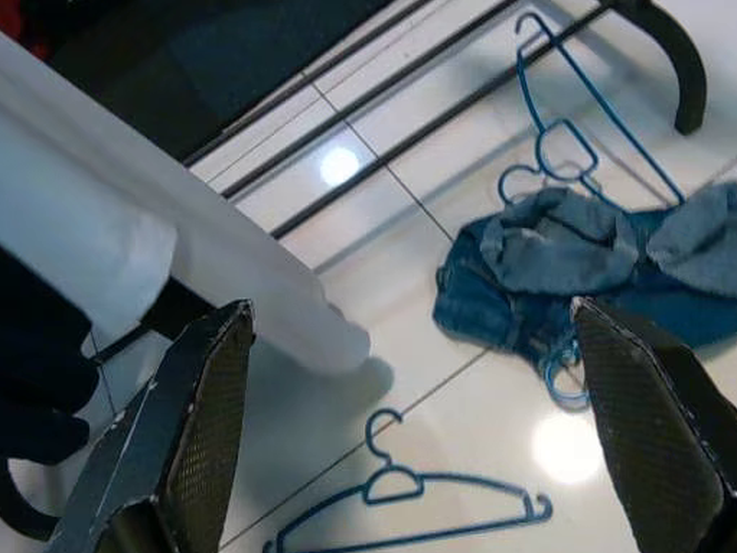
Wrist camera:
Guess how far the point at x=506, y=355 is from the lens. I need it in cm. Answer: 72.1
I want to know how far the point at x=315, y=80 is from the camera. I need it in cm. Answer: 105.3
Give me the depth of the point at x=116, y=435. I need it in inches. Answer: 3.0
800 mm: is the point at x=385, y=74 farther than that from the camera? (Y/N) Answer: Y
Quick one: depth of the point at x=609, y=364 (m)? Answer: 0.099
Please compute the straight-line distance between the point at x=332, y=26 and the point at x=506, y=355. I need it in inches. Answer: 29.9
